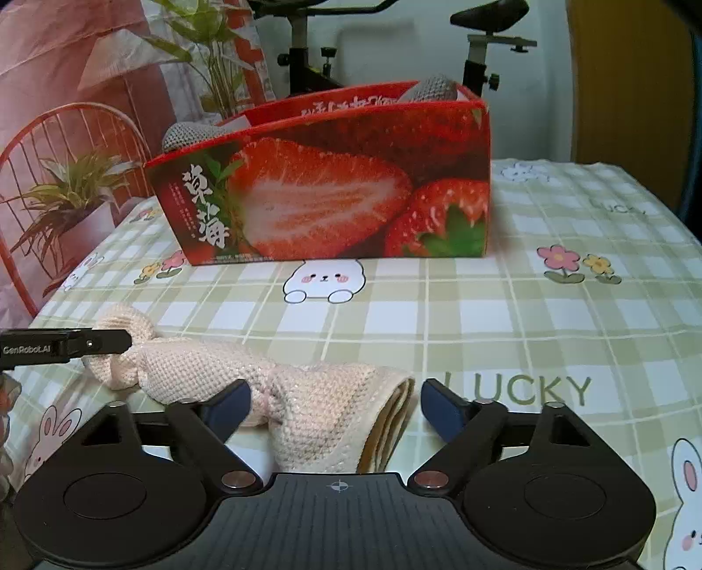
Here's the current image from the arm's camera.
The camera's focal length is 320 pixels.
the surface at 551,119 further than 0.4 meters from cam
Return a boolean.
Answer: true
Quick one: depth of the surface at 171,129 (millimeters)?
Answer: 245 millimeters or so.
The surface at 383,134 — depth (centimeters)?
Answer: Roughly 20 centimeters.
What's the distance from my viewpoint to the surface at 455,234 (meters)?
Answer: Somewhere near 0.25 meters.
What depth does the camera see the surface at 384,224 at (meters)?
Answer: Its depth is about 0.26 meters.
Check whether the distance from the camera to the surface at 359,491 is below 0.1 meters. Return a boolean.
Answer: true
